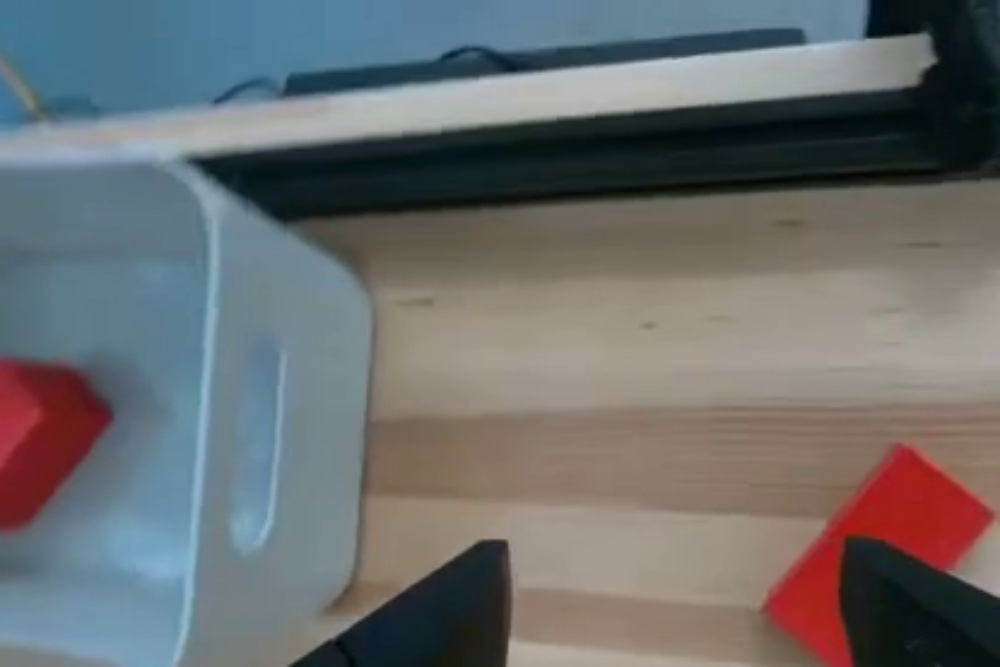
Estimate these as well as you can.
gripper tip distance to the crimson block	27.3cm.
